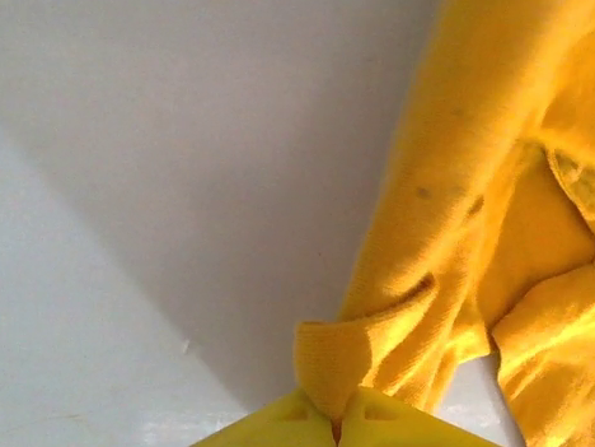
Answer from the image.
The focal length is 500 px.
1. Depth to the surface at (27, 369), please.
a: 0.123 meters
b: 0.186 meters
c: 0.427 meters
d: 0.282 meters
b: 0.186 meters
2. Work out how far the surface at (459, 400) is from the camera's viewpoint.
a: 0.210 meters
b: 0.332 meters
a: 0.210 meters
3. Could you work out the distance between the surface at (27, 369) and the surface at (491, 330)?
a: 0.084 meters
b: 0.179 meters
b: 0.179 meters
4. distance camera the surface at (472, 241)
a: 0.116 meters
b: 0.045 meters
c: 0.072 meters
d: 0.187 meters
d: 0.187 meters
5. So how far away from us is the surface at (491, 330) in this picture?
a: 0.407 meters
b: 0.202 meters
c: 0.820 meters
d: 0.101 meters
b: 0.202 meters
